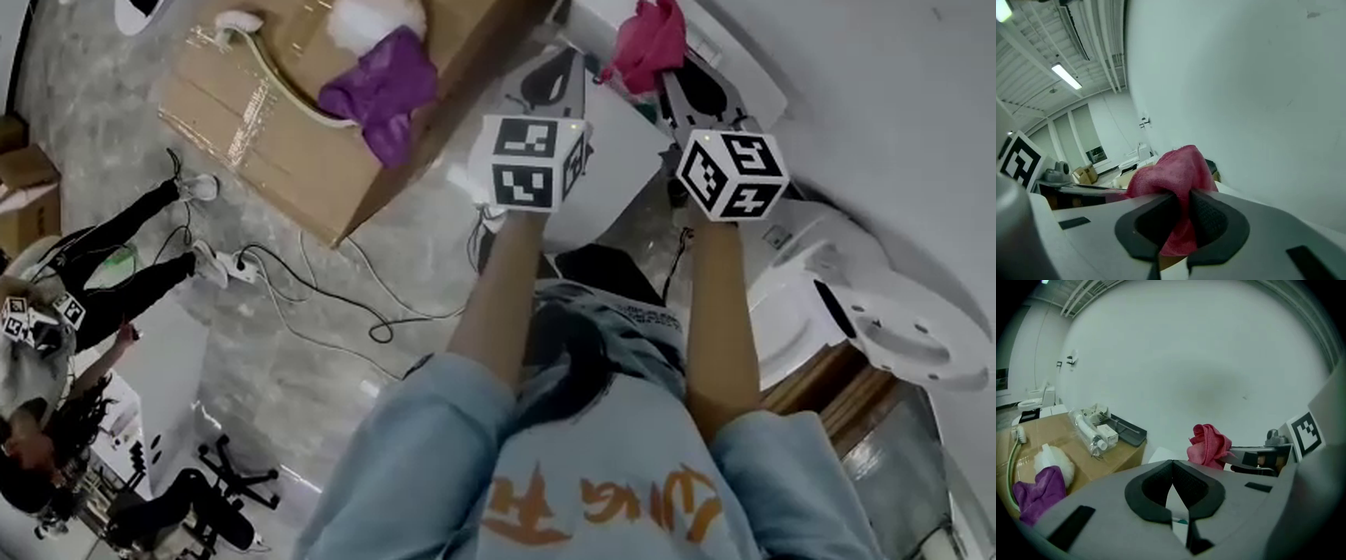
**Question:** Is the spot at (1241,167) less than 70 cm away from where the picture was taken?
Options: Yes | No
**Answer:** Yes

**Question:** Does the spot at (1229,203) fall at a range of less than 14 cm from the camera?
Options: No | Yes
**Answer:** Yes

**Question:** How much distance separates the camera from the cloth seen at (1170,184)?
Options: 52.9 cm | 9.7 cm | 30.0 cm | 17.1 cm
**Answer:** 9.7 cm

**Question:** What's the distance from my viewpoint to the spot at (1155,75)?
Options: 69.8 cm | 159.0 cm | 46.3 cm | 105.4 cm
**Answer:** 69.8 cm

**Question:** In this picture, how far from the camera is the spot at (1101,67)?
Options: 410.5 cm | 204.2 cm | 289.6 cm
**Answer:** 204.2 cm

